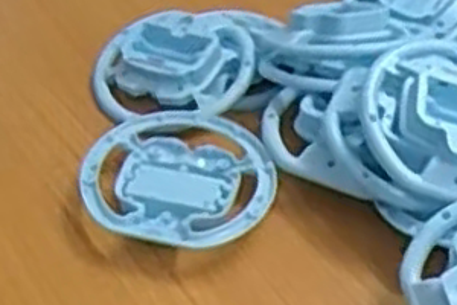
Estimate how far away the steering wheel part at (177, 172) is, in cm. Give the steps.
Edge pixels: (77, 181), (278, 181)
Physical span ≈ 11.3 cm
Span in pixels = 278 - 77 = 201 px
Focal length ≈ 950 px
Distance from the camera = focal length × physical span / span in pixels = 950 × 11.3 / 201 = 53.4 cm
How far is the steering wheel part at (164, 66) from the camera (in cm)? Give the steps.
Edge pixels: (93, 69), (256, 59)
Physical span ≈ 10.5 cm
Span in pixels = √((256 - 93)² + (69 - 59)²) = 163 px
Distance from the camera = focal length × physical span / span in pixels = 950 × 10.5 / 163 = 61.2 cm
